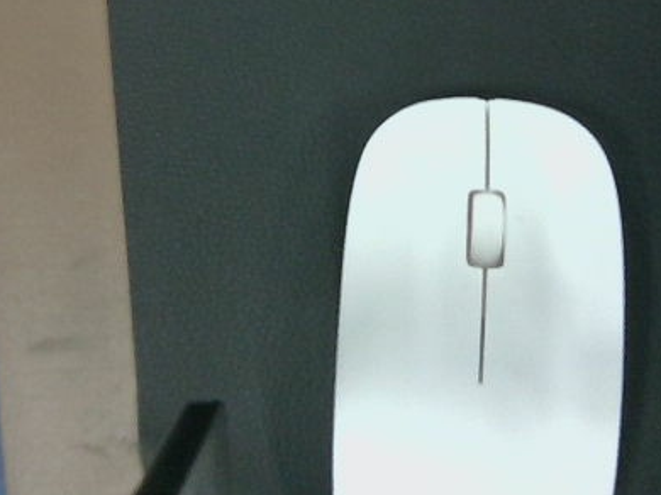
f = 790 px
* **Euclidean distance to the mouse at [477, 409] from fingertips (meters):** 0.004
